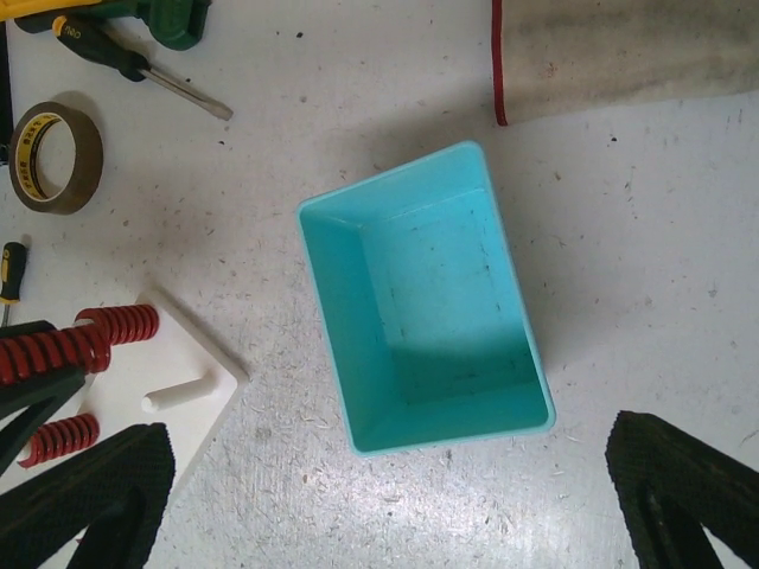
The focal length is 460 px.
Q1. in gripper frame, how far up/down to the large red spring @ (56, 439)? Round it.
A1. 20 cm down

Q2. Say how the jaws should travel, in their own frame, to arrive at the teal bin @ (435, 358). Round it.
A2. 3 cm to the right; 11 cm down; 18 cm forward

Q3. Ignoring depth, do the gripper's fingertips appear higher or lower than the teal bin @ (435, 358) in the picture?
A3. lower

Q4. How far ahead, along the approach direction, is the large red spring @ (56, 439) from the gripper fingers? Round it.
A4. 19 cm

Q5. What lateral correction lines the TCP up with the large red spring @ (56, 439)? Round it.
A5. 26 cm to the left

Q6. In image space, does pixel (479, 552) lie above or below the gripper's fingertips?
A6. below

